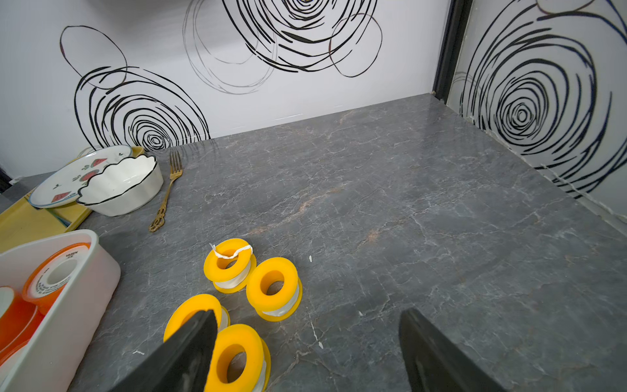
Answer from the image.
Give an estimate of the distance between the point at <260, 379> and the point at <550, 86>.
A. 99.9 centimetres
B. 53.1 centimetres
B

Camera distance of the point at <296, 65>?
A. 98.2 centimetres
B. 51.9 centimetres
B

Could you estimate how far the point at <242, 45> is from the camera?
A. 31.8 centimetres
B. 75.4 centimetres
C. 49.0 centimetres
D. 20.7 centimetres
C

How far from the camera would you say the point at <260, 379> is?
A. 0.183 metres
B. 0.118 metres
A

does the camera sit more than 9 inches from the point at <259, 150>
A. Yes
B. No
A

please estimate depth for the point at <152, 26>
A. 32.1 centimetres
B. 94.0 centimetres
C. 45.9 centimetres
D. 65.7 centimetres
C

